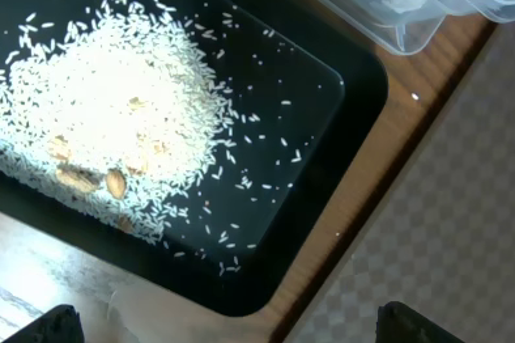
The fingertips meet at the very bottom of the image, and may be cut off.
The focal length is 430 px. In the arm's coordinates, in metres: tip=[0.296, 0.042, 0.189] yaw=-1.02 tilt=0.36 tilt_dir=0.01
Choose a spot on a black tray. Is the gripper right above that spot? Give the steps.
Black tray: at (333, 85)
Going straight down, the gripper lands at: (168, 184)
Offset right in the image ≈ 0.114 m
Offset up in the image ≈ 0.067 m
Image right, in the arm's axes = (cos(yaw), sin(yaw)) = (cos(-1.02), sin(-1.02)) = (0.523, -0.852)
Image up, in the arm's axes = (-sin(yaw), cos(yaw)) = (0.852, 0.523)
Move = offset right × image right + offset up × image up = 0.114 × (0.523, -0.852) + 0.067 × (0.852, 0.523) = (0.117, -0.062) m
Goal = tip + move = (0.296, 0.042) + (0.117, -0.062) = (0.413, -0.020) m
Length of the move = √(0.117² + (-0.062)²) = 0.132 m
Lined up (within 0.02 m)? 0.132 ≥ 0.02, so no
